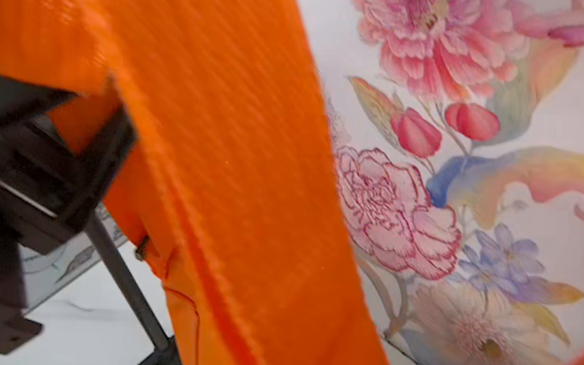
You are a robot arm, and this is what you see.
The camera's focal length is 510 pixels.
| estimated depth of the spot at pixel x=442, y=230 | 39.0 cm |
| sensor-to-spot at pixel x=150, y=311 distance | 51.3 cm |
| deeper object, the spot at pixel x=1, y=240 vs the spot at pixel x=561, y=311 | the spot at pixel x=561, y=311 |
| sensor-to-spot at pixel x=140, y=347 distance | 59.6 cm |
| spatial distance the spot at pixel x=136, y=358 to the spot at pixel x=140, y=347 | 1.3 cm |
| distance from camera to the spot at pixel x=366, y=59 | 35.5 cm |
